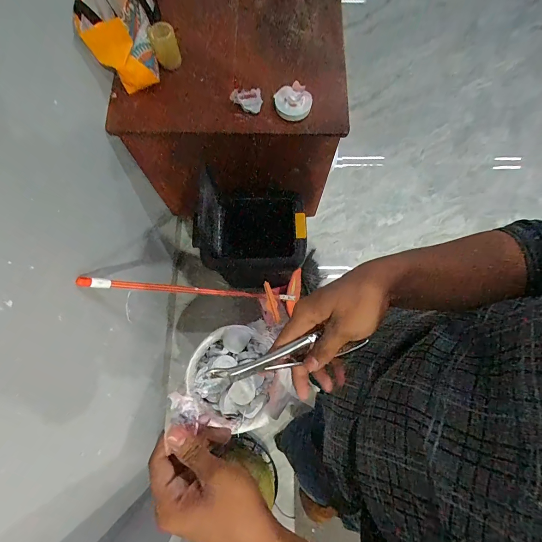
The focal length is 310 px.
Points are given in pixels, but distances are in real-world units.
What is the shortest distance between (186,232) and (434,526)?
1.328 metres

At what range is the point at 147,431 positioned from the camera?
105.8cm

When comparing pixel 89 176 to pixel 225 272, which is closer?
pixel 89 176

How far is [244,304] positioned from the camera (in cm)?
147.1

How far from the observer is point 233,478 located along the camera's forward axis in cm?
29.5

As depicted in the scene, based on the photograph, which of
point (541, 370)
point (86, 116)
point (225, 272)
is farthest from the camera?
point (225, 272)

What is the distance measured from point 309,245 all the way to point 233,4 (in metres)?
0.951

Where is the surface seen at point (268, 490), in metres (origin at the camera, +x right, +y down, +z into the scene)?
(-0.009, 0.741, 1.063)

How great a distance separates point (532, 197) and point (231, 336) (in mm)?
1494

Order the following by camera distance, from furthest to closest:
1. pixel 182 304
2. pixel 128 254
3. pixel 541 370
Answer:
pixel 182 304
pixel 128 254
pixel 541 370

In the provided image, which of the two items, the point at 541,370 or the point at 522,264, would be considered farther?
the point at 522,264

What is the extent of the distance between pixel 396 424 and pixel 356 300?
0.445 ft

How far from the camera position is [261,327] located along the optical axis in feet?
3.592

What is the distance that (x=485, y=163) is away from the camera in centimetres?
162.2

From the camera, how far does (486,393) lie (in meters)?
0.271

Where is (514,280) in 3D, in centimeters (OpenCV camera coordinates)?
(26.0, 1.1, 33.6)

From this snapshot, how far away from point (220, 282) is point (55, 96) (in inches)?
37.58

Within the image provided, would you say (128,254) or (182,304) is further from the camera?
(182,304)

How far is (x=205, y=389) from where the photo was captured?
41.10 inches

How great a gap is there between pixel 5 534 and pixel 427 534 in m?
0.680

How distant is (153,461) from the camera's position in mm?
298

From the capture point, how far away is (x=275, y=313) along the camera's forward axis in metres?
0.668

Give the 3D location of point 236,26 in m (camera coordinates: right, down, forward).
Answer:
(-0.124, -0.869, 1.115)
